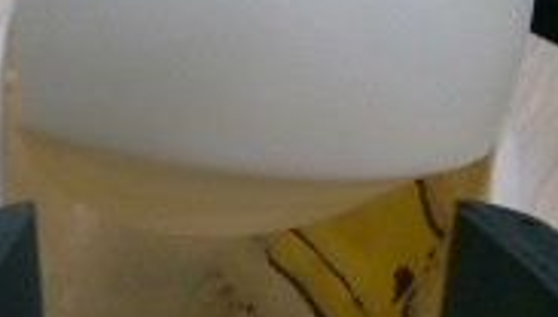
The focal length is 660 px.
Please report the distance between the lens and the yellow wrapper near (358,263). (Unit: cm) ~23.1 centimetres
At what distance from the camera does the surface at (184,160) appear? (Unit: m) ~0.106 metres
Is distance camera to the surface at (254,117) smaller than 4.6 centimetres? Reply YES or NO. NO
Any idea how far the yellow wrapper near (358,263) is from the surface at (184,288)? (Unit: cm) ~7.9 centimetres
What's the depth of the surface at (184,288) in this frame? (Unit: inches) ~10.7 inches
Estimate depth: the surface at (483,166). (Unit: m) ~0.134 metres
